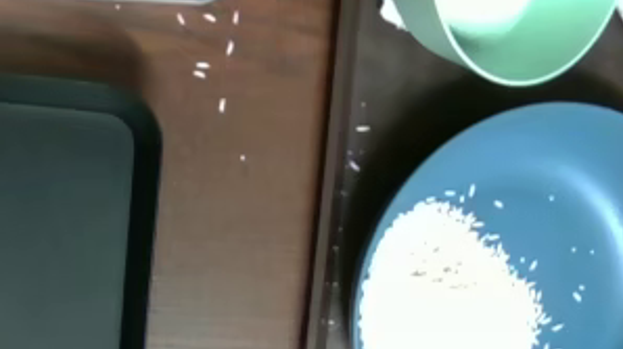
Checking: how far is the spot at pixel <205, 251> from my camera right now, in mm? Its depth is about 334 millimetres.
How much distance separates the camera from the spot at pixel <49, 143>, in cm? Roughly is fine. 31 centimetres from the camera.
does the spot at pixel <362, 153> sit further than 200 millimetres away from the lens yes
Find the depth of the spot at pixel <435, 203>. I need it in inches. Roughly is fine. Roughly 14 inches.
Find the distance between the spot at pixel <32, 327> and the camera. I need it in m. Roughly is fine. Roughly 0.31 metres.
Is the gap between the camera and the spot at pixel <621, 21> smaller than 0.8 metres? yes
